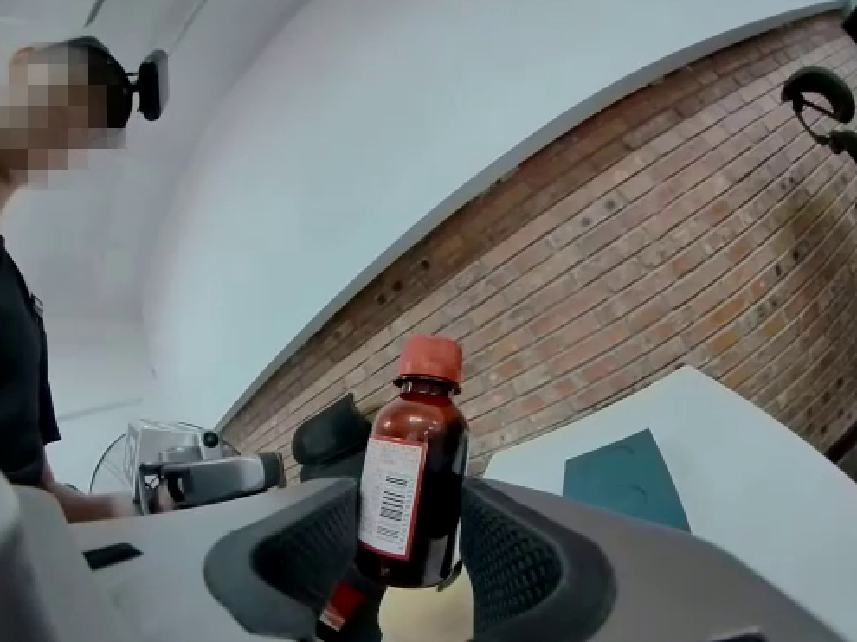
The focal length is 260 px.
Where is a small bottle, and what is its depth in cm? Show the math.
Position in the image: (416, 440)
Edge pixels: (366, 457), (467, 465)
Size in pixels = √((467 − 366)² + (465 − 457)²) = 101 px
Physical size ≈ 3.8 cm
Distance from the camera = focal length × physical size ÷ size in pixels = 260 × 3.8 ÷ 101 = 9.8 cm
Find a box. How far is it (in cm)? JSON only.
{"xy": [627, 481], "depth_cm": 26.9}
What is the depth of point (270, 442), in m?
1.390
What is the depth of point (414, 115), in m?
0.618
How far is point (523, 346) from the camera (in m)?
0.724
